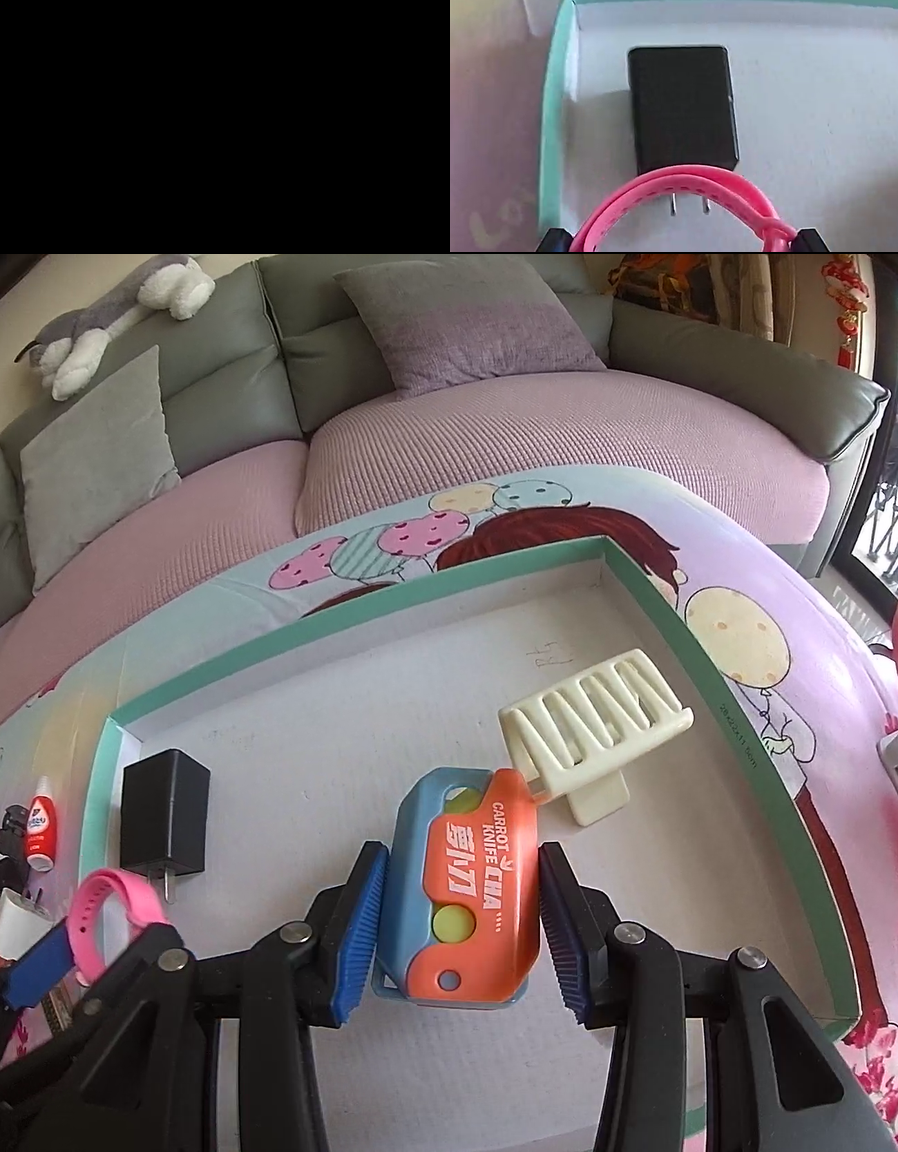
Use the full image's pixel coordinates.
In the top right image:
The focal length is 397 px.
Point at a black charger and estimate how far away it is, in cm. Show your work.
Position in the image: (685, 104)
Edges: (632, 112), (733, 104)
Span in the image = √((733 − 632)² + (112 − 104)²) = 101 px
True span ≈ 3.9 cm
Distance from the camera = focal length × true span ÷ span in the image = 397 × 3.9 ÷ 101 = 15.3 cm
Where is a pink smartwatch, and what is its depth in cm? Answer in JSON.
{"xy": [681, 178], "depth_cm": 11.9}
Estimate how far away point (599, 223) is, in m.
0.112
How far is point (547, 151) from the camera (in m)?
0.138
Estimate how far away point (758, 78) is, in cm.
19.3
